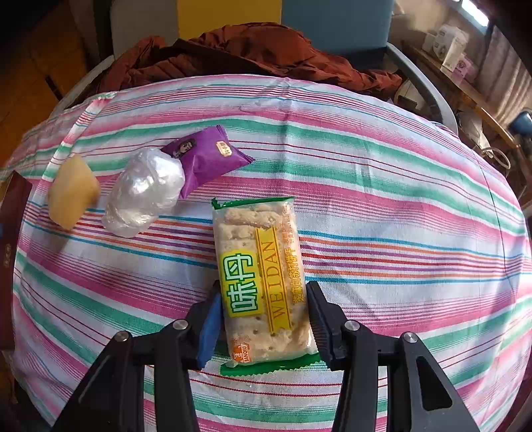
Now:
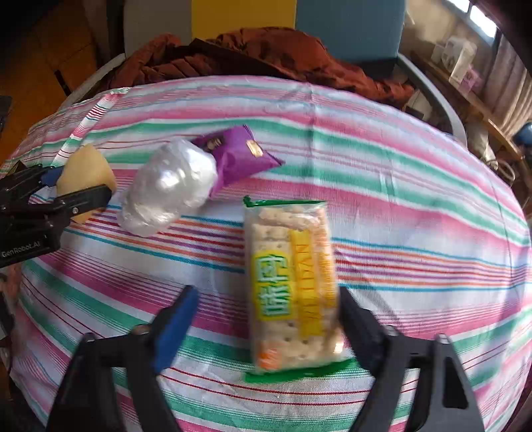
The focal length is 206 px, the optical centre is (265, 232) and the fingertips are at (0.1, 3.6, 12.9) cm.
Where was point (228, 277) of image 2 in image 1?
[203, 272]
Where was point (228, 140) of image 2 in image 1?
[199, 143]
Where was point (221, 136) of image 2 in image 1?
[193, 139]
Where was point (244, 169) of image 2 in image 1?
[215, 170]
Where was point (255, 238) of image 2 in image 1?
[222, 237]
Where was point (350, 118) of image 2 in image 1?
[326, 110]
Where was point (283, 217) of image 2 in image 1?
[248, 216]
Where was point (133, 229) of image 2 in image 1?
[117, 231]
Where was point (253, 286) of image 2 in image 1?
[222, 283]
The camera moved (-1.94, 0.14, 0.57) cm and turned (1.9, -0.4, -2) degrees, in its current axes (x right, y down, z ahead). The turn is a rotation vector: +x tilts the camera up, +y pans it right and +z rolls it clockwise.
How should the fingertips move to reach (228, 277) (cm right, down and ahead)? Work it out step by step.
Same point in image 1: (203, 272)
Lens distortion: too large to triangulate
Depth ≈ 12.4 cm
Right of the camera = (x − centre x) × depth / focal length = (228 − 265) × 12.4 / 206 = -2.2 cm
Down from the camera = (y − centre y) × depth / focal length = (277 − 232) × 12.4 / 206 = 2.7 cm
Offset = (right, down, depth) − fingertips = (-2.2, 2.7, 12.4) − (0.1, 3.6, 12.9) = (-2.3, -0.9, -0.5) cm
Between the fingers? maybe
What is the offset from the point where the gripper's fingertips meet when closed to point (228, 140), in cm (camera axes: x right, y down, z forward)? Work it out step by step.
Same point in image 1: (199, 143)
Lens distortion: too large to triangulate
Depth ≈ 13.0 cm
Right of the camera ≈ -2.5 cm
Down from the camera ≈ -6.4 cm
Offset = (right, down, depth) − fingertips = (-2.5, -6.4, 13.0) − (0.1, 3.6, 12.9) = (-2.6, -10.0, 0.1) cm
Between the fingers? no
